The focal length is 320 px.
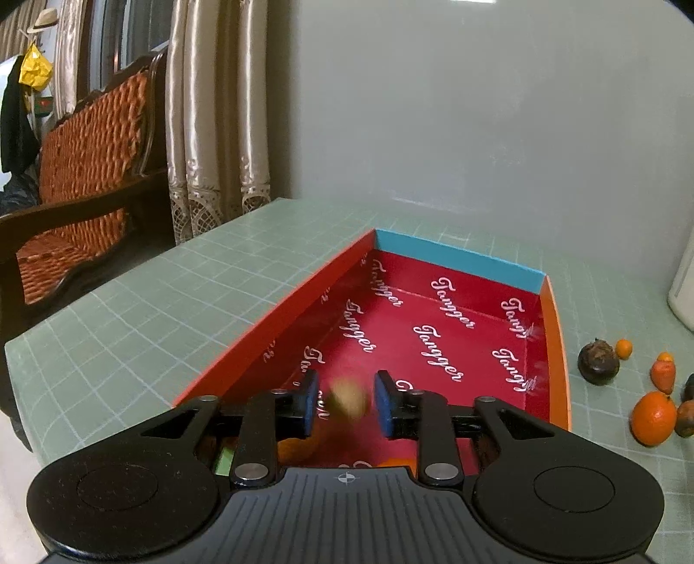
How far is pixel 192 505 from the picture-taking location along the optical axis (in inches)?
1.83

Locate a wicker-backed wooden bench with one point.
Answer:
[78, 182]

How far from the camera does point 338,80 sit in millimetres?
483

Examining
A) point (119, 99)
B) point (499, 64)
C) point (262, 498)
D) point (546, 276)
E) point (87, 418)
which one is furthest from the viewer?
point (119, 99)

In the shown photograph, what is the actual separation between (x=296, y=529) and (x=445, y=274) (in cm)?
26.3

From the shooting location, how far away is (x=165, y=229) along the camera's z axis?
637mm

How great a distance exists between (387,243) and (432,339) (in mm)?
99

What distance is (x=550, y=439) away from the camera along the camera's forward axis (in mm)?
65

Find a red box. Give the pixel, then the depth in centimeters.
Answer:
[438, 313], 28.1 centimeters

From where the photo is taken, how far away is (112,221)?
0.633 metres

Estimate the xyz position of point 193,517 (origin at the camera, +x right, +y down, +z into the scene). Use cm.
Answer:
(-2.8, 3.9, 4.3)

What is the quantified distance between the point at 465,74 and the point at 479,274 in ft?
1.161

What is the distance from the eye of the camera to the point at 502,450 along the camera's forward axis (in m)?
0.064

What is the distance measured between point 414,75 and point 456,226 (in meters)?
0.262

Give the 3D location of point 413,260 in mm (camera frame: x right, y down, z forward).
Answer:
(59, -36, 291)

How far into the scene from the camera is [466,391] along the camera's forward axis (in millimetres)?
205

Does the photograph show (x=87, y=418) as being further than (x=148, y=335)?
No

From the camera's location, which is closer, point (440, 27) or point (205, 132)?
point (440, 27)

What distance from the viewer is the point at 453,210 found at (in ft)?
1.653

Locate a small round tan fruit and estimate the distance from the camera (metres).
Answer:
(348, 398), 0.199 metres
